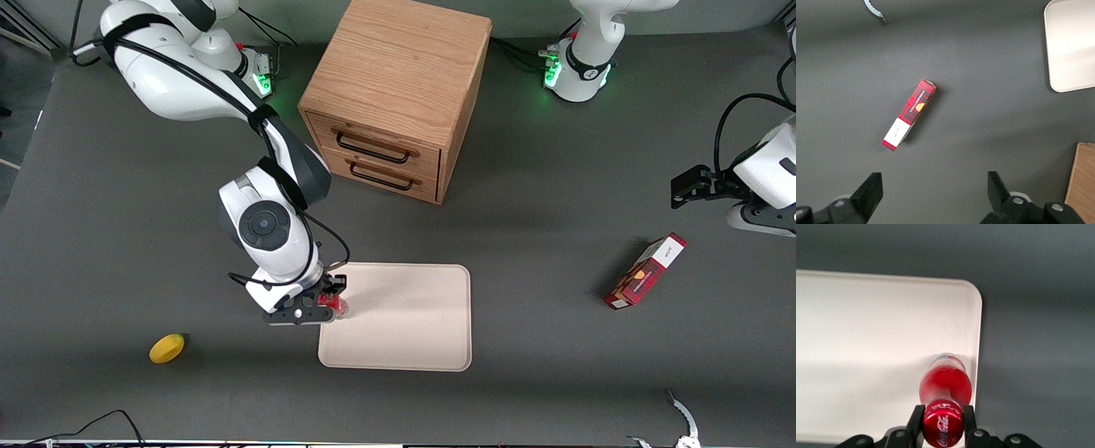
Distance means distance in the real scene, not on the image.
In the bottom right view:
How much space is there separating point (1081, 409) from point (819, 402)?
1.402ft

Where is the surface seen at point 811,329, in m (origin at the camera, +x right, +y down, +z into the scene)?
(-0.212, -0.009, 0.343)

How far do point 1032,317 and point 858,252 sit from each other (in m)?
0.293

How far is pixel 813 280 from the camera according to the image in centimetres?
34.2

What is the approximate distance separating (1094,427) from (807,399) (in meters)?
0.472

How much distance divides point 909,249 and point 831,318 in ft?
0.542

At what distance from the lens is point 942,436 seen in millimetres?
125

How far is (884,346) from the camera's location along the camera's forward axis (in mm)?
340

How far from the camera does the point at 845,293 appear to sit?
341 mm

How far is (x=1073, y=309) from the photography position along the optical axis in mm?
333

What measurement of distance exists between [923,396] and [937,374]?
0.87 inches

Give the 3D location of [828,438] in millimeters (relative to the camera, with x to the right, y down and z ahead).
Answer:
(-191, 168, 344)

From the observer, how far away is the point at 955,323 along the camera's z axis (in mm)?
336

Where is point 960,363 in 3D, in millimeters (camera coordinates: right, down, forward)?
(17, 31, 235)

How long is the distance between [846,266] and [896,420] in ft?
0.846

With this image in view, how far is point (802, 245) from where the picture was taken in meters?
0.341

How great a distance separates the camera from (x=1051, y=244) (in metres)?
0.333

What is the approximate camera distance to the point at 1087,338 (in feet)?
1.092
